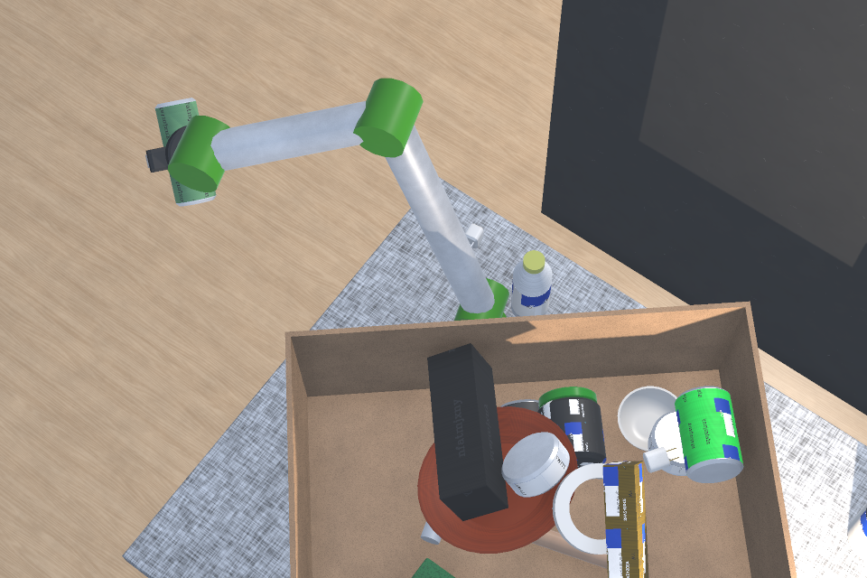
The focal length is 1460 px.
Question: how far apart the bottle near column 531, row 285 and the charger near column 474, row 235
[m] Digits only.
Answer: 0.17

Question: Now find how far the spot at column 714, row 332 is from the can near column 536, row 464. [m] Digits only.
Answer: 0.32

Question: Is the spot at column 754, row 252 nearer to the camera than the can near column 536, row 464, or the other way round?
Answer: can near column 536, row 464

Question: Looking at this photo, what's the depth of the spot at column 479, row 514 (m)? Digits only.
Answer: 1.84

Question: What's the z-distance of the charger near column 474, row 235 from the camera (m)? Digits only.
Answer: 2.14

